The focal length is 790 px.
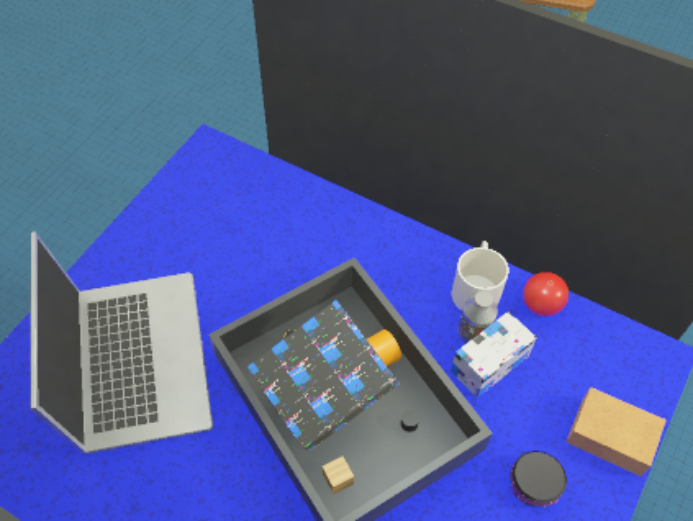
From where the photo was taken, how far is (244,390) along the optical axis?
128.8 centimetres

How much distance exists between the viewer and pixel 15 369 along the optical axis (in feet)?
4.548

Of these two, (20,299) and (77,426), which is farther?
(20,299)

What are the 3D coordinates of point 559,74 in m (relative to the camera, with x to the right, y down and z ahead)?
(0.381, -0.333, 1.445)

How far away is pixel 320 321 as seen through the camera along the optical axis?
1272 millimetres

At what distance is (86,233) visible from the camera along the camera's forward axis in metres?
2.628

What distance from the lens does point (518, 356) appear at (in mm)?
1357

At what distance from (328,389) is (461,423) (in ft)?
0.795

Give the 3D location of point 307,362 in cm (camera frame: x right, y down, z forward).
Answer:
(-6.4, 16.5, 125.8)

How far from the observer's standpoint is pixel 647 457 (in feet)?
4.136

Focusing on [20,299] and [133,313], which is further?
[20,299]

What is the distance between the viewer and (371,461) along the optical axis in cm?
129.9

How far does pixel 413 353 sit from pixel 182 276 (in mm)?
465

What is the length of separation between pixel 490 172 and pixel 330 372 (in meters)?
0.693

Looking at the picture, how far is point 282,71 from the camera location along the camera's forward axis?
1838 mm

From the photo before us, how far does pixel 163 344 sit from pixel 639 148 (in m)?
0.940
